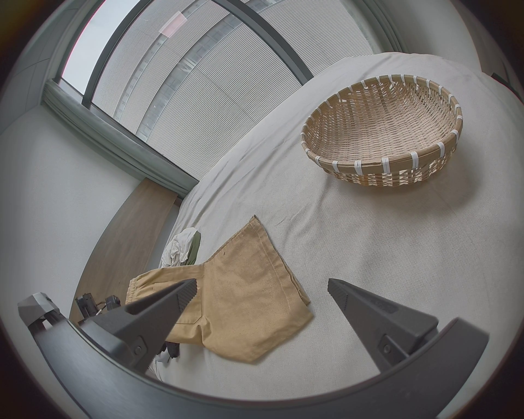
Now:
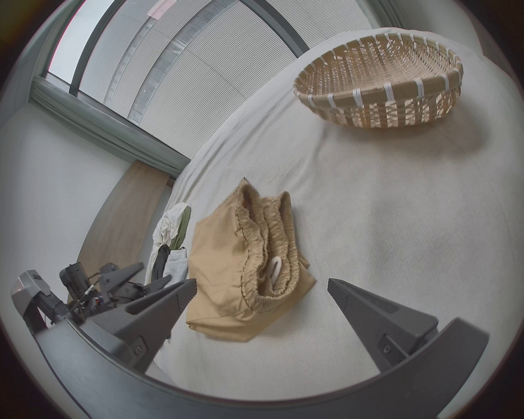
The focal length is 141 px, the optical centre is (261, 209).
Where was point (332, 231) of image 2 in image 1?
[330, 276]
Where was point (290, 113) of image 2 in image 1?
[297, 152]
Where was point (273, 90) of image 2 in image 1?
[280, 121]
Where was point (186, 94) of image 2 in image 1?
[196, 118]
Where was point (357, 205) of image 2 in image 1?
[351, 256]
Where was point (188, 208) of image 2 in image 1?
[198, 233]
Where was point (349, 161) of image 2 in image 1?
[347, 214]
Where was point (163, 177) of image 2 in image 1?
[171, 196]
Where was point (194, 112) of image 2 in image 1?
[204, 136]
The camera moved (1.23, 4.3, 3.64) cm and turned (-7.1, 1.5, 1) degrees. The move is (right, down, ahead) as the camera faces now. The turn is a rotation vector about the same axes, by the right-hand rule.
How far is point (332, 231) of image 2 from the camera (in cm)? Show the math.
Match in image 1: (330, 276)
Lens distortion: too large to triangulate
Depth by eye ≈ 14.6 cm
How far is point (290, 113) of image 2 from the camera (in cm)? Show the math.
Match in image 1: (297, 152)
Lens distortion: too large to triangulate
Depth by eye ≈ 31.7 cm
